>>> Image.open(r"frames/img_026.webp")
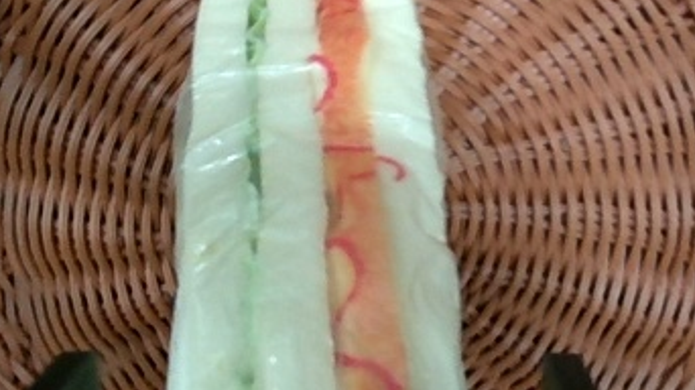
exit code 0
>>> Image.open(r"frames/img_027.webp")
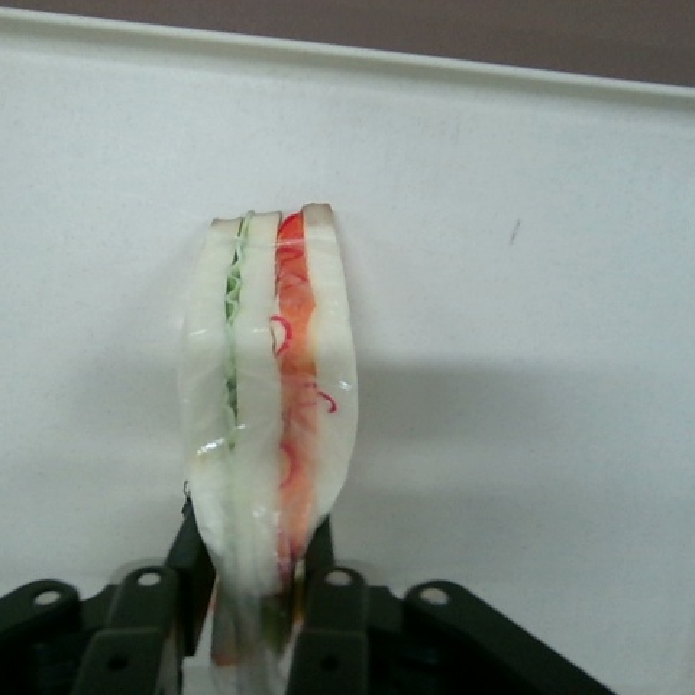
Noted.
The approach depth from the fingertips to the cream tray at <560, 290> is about 0.068 m.
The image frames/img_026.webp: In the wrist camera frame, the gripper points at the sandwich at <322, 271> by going up.
